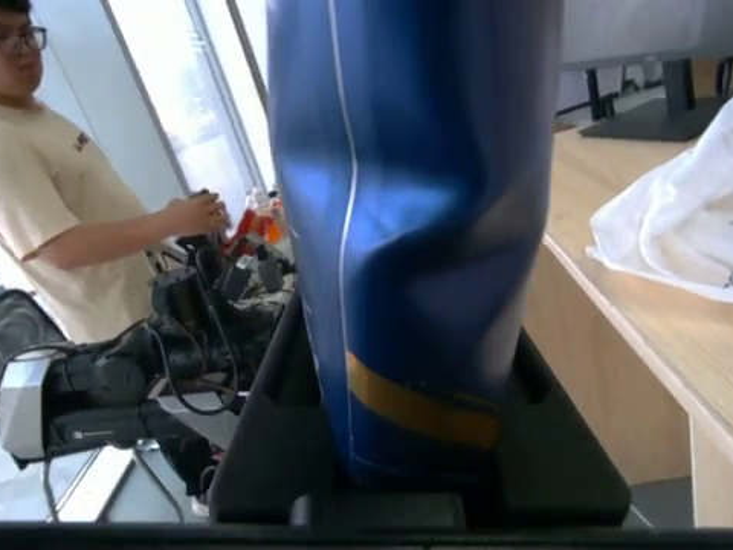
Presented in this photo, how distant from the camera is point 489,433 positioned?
7.0 cm

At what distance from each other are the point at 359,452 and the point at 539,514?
0.024 metres

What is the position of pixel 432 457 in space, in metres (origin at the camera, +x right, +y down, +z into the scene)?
(0.009, 0.025, 0.067)

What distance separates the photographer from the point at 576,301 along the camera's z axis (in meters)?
1.140

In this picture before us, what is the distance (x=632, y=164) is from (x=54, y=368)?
0.844 meters

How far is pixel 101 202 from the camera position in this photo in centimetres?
123.0

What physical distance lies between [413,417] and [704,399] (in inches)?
13.15

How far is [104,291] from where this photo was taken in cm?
121.2

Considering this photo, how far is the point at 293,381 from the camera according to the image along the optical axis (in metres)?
0.084

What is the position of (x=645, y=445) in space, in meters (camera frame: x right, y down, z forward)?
(0.704, 0.431, 1.275)

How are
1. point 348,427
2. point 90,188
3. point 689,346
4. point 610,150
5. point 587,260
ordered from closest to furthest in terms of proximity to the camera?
point 348,427
point 689,346
point 587,260
point 610,150
point 90,188

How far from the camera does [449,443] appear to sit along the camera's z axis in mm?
67

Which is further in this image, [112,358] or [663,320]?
[112,358]

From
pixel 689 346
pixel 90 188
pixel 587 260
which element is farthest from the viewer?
pixel 90 188

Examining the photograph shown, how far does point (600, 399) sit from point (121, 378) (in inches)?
43.50

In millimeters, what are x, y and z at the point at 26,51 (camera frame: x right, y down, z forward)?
(-767, -506, 1100)

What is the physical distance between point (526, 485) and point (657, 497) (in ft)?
4.984

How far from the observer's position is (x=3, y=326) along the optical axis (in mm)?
1639

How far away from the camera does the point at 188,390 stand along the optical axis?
1.864 ft

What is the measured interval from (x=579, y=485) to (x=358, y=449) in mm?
30

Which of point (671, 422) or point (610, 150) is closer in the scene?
point (610, 150)

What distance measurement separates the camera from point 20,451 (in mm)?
616

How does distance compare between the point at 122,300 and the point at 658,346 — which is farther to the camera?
the point at 122,300
